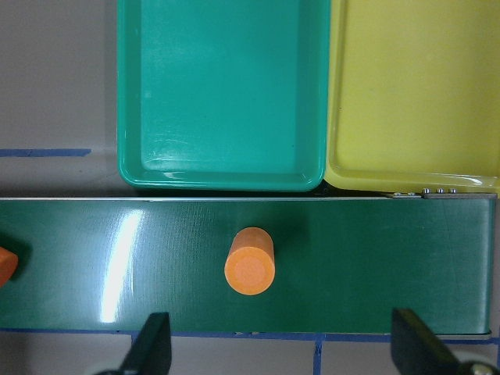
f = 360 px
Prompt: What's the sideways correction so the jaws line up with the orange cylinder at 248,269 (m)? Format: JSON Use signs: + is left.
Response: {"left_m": 0.015}

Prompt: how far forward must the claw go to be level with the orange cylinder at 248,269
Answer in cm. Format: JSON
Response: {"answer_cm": 14.5}

